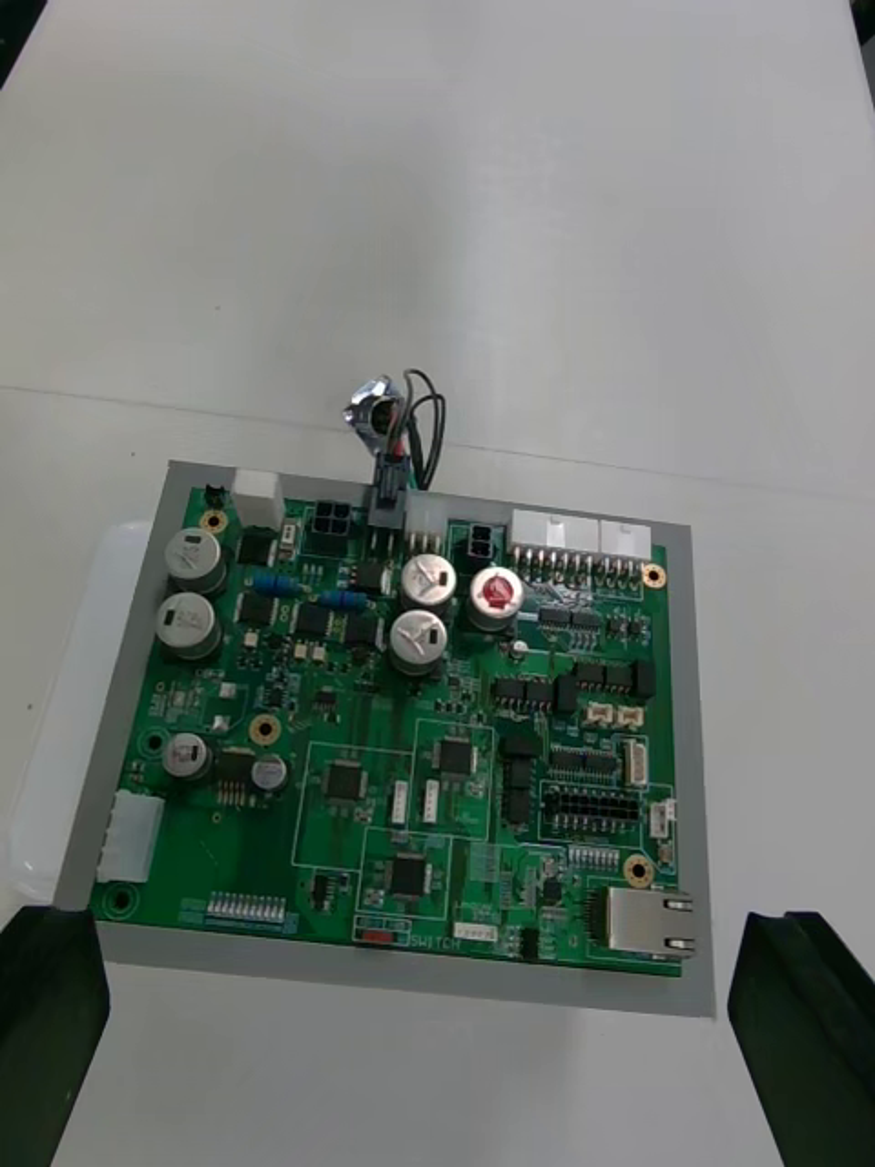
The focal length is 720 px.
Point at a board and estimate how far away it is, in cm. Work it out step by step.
Pixel: (509, 795)
Opposite edges: (138, 704), (673, 762)
Size in pixels = sqrt((673 - 138)**2 + (762 - 704)**2) = 538 px
Physical size ~ 17.3 cm
Distance = focal length * physical size / size in pixels = 720 * 17.3 / 538 = 23.2 cm
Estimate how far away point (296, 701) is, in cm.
23.1
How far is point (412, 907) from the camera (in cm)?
21.1
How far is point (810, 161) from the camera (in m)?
0.60
